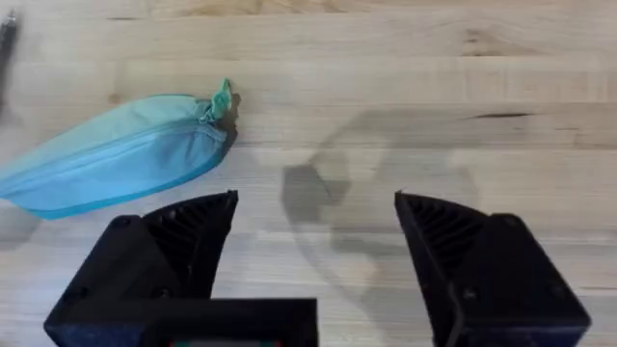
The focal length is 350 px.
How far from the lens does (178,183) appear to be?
0.37m

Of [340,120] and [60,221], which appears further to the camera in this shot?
[60,221]

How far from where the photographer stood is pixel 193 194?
38.1 cm

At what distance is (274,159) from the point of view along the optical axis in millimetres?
373

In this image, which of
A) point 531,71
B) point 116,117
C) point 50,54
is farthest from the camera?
point 50,54

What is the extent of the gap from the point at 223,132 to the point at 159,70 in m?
0.11

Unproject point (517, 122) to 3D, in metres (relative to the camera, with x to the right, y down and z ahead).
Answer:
(0.203, -0.045, 0.349)

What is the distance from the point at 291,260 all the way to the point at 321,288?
0.04 m

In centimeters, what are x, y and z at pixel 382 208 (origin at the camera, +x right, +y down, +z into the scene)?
(7.2, 4.2, 36.6)

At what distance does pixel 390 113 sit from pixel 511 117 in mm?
118

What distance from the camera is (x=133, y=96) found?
0.38m

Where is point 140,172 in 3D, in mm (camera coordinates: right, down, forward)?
(-161, 3, 329)

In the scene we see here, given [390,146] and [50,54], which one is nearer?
[390,146]

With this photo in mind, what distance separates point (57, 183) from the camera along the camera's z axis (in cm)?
31.4

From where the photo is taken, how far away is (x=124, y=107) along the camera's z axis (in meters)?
0.33

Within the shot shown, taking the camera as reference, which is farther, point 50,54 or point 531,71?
point 50,54

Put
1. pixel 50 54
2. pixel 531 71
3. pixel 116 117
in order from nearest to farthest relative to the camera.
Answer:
pixel 116 117, pixel 531 71, pixel 50 54

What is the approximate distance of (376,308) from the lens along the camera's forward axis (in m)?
0.37

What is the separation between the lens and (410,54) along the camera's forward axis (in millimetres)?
354

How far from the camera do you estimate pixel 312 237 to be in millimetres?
375

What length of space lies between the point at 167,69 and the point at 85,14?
10.9 centimetres

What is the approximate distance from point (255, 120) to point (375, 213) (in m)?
0.16

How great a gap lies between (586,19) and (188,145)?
39.6 centimetres
